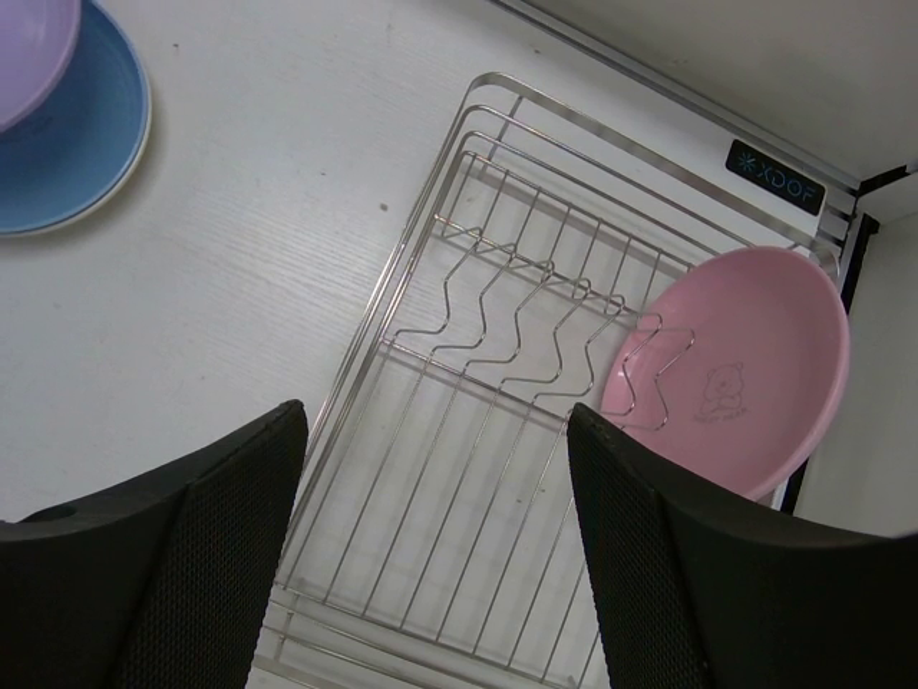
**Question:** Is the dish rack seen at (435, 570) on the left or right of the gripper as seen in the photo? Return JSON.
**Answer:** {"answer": "left"}

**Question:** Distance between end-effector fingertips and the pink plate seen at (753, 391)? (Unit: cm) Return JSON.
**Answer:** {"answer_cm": 29.3}

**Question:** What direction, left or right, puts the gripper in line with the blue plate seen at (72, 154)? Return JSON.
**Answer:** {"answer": "left"}

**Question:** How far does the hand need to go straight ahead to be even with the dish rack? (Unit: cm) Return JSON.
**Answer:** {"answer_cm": 6.4}

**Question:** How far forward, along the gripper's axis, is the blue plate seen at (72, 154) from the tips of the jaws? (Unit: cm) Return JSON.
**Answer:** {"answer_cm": 28.7}

